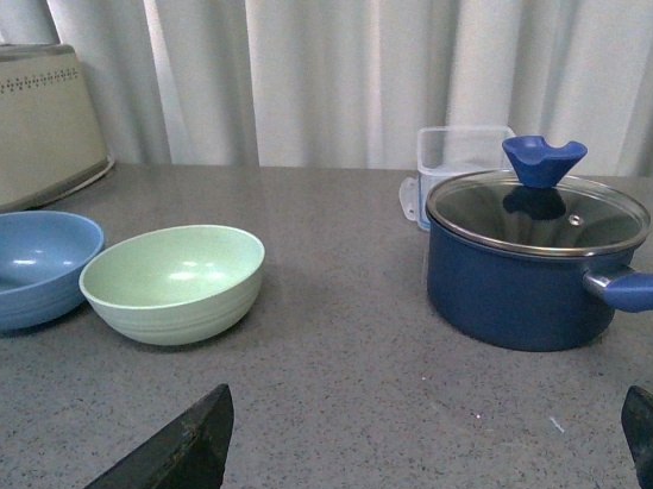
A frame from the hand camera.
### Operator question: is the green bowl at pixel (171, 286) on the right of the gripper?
No

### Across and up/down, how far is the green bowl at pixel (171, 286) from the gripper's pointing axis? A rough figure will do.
0.20 m left and 0.14 m down

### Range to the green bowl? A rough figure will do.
About 0.42 m

